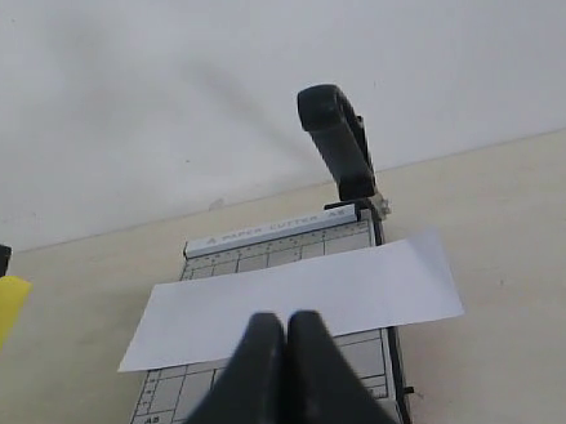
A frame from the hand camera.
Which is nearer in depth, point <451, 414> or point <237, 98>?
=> Point <451, 414>
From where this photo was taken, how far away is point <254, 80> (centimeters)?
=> 64.4 cm
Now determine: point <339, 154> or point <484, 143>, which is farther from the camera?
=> Point <484, 143>
